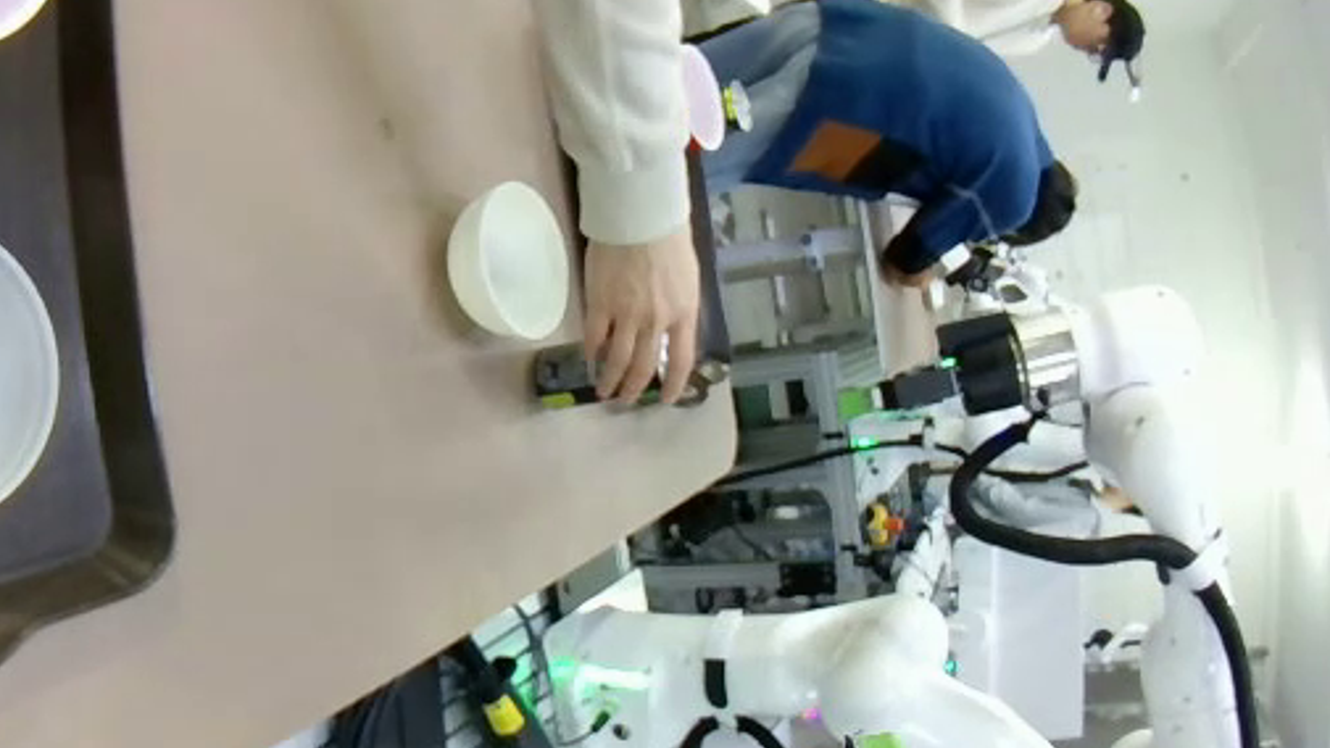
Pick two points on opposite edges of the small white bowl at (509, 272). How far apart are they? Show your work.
True span ≈ 10.7 cm
Edge pixels: (508, 183), (508, 335)
Span in pixels = 335 - 183 = 152 px
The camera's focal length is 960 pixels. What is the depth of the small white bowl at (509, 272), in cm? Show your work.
Distance from the camera = focal length · true span / span in pixels = 960 · 10.7 / 152 = 67.6 cm
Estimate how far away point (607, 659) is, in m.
1.024
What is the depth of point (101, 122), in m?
0.406
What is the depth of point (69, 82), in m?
0.405
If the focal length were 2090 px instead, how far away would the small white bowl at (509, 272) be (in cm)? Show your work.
Distance from the camera = focal length · true span / span in pixels = 2090 · 10.7 / 152 = 147.1 cm
